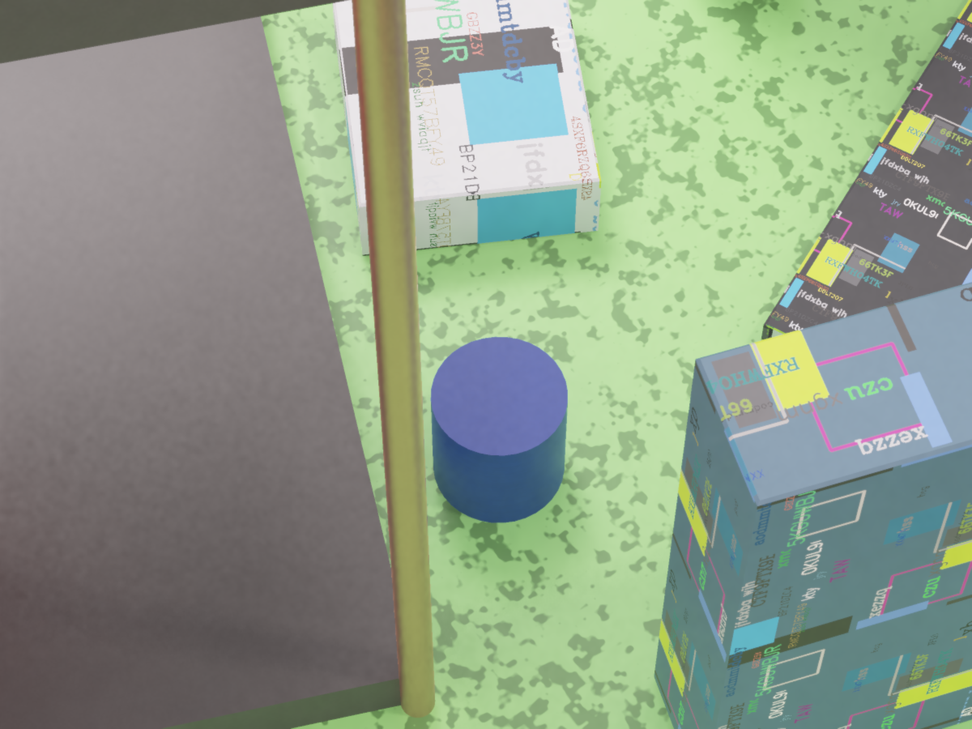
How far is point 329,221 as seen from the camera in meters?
0.810

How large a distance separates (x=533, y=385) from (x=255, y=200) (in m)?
0.114

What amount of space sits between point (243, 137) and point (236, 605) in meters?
0.157

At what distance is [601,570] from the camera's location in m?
0.749

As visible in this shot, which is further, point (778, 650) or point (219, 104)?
point (219, 104)

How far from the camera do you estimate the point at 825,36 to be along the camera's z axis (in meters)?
0.846

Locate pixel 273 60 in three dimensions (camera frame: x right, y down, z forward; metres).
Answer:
(-0.067, -0.096, 0.842)

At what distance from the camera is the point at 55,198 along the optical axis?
79.3cm

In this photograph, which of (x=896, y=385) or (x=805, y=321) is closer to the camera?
(x=896, y=385)

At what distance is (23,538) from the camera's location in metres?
0.735

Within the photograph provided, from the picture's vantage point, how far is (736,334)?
2.590 ft

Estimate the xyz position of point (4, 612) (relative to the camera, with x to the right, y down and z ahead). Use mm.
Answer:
(-131, 68, 723)

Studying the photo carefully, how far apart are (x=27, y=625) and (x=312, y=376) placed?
10.8cm

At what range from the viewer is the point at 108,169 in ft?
2.619

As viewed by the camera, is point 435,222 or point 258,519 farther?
point 435,222

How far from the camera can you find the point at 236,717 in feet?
2.331

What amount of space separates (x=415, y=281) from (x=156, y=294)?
0.247 m
